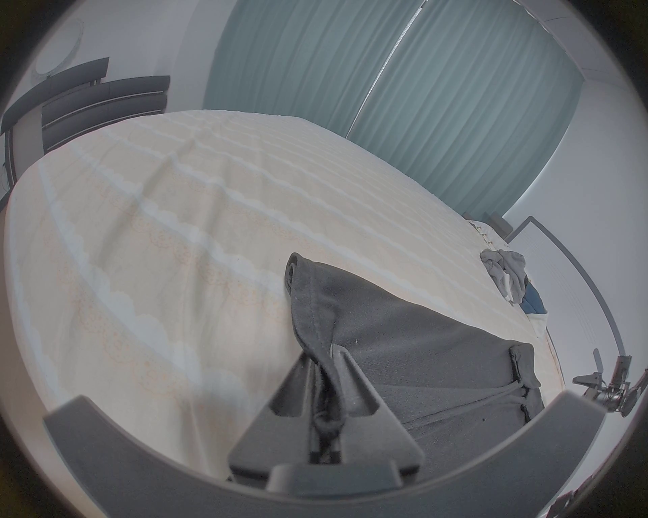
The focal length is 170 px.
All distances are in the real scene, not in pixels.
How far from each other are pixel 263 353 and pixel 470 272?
0.475 metres

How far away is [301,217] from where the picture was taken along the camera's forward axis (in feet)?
0.654

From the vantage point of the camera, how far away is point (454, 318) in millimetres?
200

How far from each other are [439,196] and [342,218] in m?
1.667

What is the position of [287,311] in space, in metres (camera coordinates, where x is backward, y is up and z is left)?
(-0.119, -0.037, 0.025)

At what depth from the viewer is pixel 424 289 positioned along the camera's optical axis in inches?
8.38

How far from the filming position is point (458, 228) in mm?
662

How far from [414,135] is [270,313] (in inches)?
66.03

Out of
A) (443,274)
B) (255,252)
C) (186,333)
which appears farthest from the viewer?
(443,274)

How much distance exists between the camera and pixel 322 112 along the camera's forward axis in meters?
1.217

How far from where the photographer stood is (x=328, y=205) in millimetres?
246

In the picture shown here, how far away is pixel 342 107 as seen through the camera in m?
1.163

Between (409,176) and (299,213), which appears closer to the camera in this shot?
(299,213)

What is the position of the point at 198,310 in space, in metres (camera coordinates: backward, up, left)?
(-0.091, -0.032, 0.076)

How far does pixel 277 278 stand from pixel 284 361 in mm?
62

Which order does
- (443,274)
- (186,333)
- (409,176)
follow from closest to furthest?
1. (186,333)
2. (443,274)
3. (409,176)

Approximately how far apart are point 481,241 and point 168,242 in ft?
4.286

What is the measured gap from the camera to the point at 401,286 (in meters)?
0.193

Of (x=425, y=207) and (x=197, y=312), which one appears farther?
(x=425, y=207)

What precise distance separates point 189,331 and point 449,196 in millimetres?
1923

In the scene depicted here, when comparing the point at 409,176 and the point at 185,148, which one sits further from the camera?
the point at 409,176

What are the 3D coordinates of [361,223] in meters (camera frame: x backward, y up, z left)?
(-0.253, 0.053, -0.058)

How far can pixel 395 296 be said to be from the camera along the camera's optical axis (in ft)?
0.564
